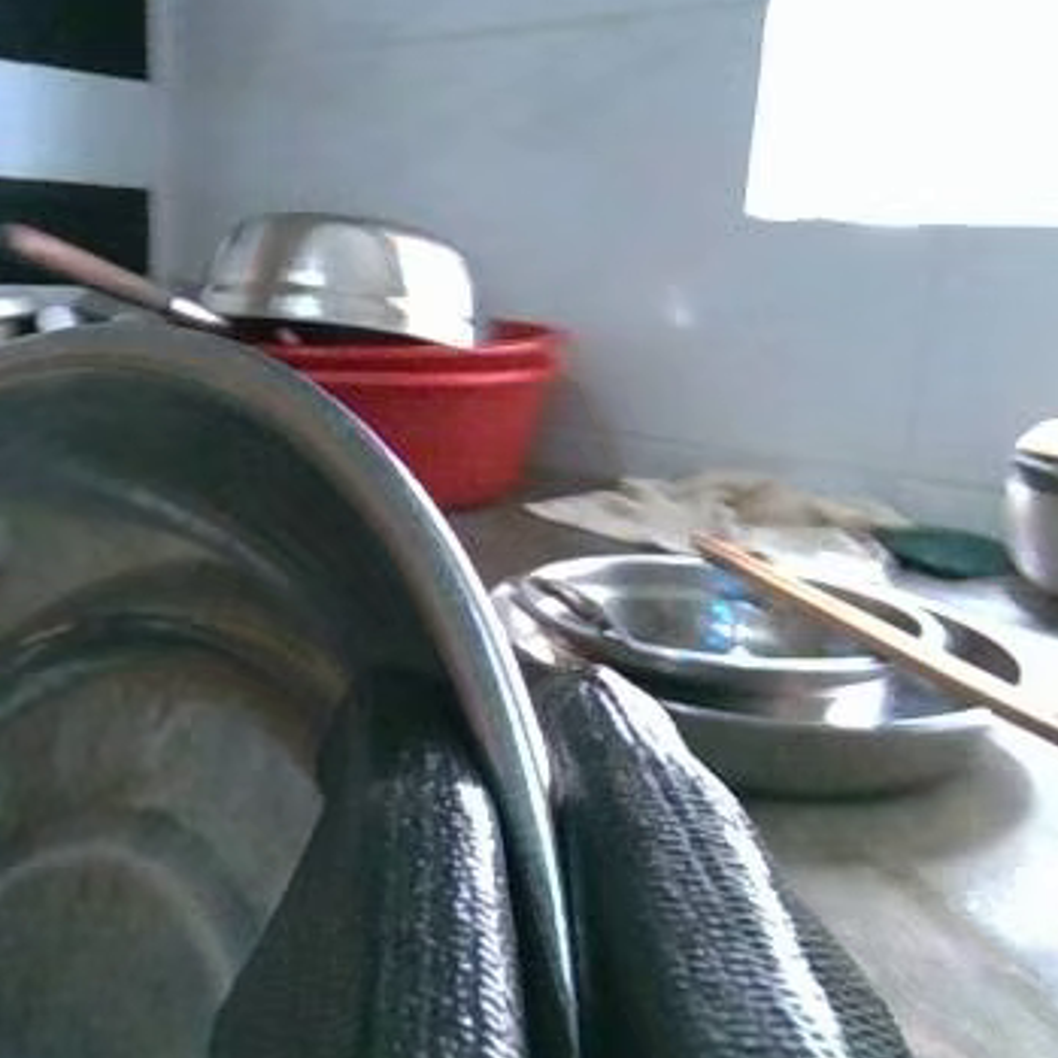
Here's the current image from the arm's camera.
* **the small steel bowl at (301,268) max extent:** 17 cm
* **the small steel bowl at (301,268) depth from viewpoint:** 79 cm
